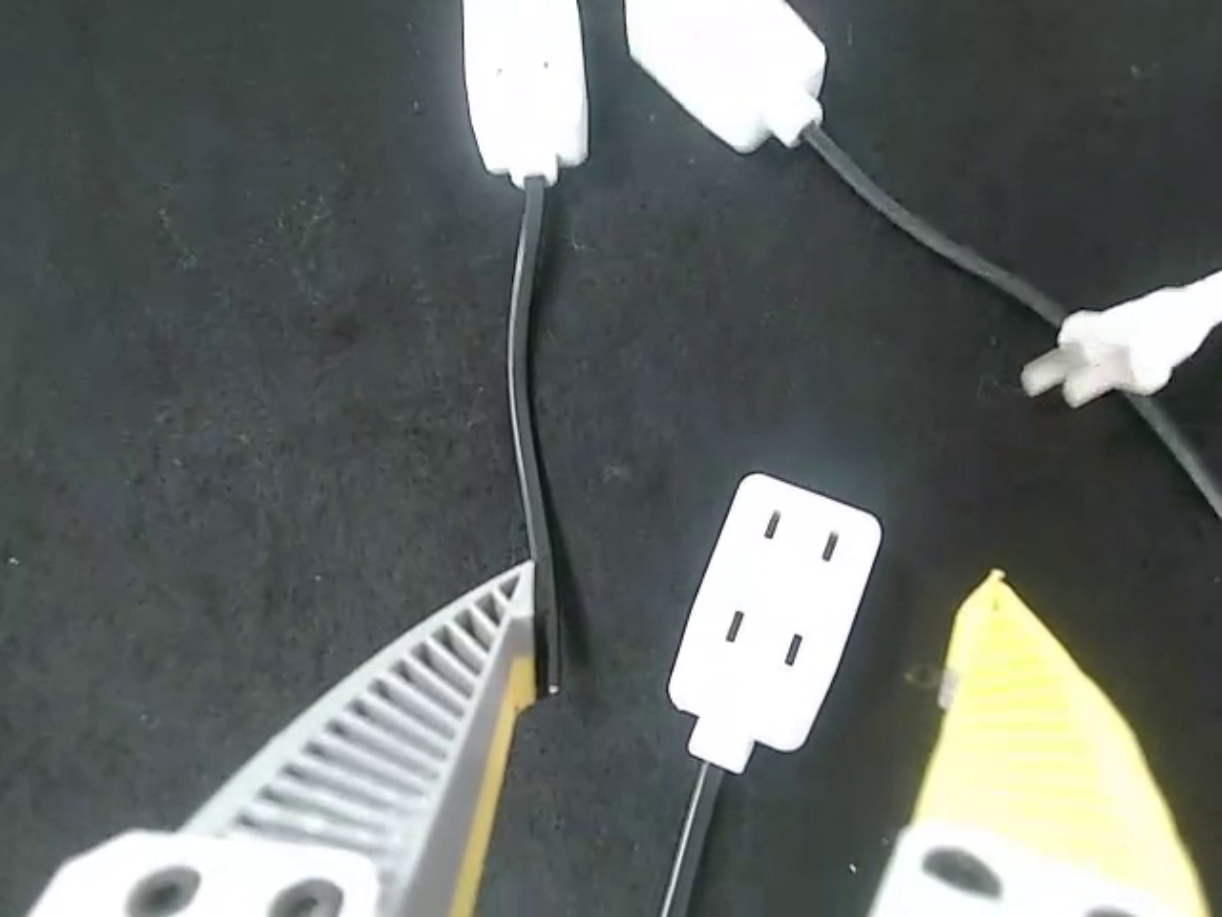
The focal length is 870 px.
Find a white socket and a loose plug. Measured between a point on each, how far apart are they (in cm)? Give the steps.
White socket: at (776, 640), depth ~ 16.4 cm
Loose plug: at (1125, 344), depth ~ 17.4 cm
Difference in the image plane ~ 9.1 cm
Depth difference = 17.4 - 16.4 = 1.0 cm
Total distance = sqrt(difference in the image plane**2 + depth difference**2) = sqrt(9.1**2 + 1.0**2) = 9.2 cm
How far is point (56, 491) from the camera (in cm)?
21.0
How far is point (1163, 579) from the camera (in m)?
0.18
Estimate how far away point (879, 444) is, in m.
0.19
